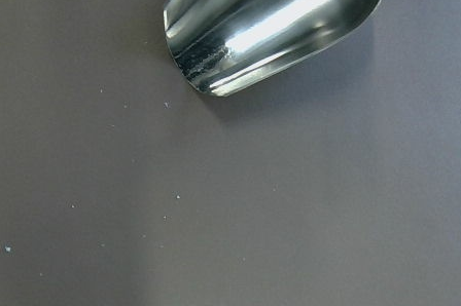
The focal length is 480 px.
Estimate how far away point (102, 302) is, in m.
0.320
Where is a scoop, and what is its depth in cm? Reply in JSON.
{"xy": [244, 20], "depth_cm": 29.5}
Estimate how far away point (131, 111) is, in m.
0.318
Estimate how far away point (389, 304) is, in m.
0.328
